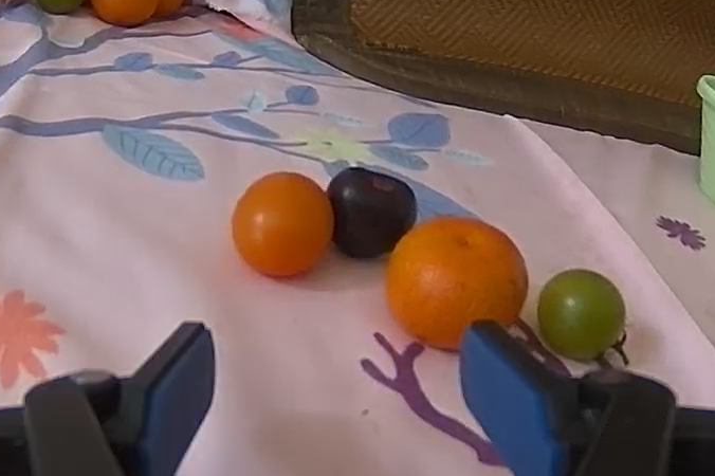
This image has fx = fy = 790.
The pink floral cloth located at 120,329 stays where it is. Does the small orange located at 283,223 need to be moved left or right to reach it?
left
Is the dark plum on the right-hand or left-hand side of the green-brown fruit located at 582,313 in this picture?
left
Considering only the image's vertical axis, to reach the small orange located at 283,223, which way does the green-brown fruit located at 582,313 need to move?
up
Does the width of the dark plum exceed 50 mm?
no
To put the small orange located at 283,223 at the pink floral cloth located at 120,329, which way in the frame must it move? Answer with up or down.
down
If someone slid the dark plum over to the green-brown fruit located at 582,313, would it travel up or down in the frame?
down
